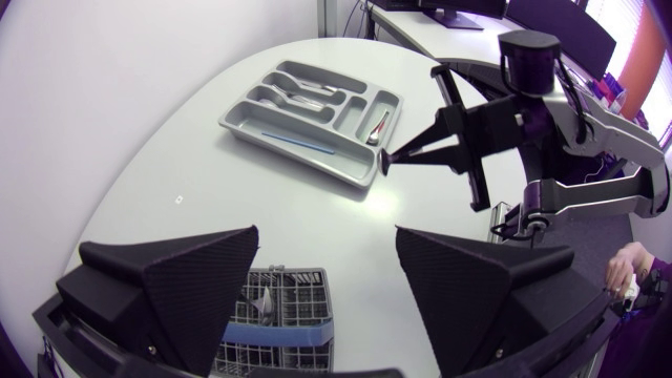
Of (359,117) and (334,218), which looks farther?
(359,117)

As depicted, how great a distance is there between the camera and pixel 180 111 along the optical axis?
608 mm

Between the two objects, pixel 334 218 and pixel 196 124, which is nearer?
pixel 334 218

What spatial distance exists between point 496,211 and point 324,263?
0.361 meters

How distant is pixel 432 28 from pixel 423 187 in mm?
912

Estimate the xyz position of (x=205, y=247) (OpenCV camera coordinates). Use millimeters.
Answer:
(-37, 23, 64)

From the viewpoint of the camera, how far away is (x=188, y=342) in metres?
0.049

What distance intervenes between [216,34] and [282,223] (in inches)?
25.61

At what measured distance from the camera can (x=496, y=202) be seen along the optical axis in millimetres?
427

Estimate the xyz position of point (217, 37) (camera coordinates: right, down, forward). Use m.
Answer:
(-0.360, -0.447, 0.643)

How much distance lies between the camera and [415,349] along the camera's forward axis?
288 millimetres

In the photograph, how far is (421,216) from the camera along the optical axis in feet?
1.379

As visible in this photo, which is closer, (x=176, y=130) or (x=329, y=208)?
(x=329, y=208)

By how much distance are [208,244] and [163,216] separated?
0.487 m

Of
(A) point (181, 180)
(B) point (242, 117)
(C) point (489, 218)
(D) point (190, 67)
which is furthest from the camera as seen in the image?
(D) point (190, 67)

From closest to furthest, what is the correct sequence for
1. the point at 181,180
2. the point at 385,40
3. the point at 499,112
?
the point at 499,112 → the point at 181,180 → the point at 385,40

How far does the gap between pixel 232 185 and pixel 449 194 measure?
1.479 ft

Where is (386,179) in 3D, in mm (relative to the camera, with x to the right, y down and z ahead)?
(122, 15, 468)

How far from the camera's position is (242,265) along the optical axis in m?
0.090

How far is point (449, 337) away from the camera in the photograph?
0.056 m

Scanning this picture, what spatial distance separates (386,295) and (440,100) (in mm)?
536

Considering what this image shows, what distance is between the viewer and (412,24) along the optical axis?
3.042 feet

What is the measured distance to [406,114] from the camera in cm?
57.1
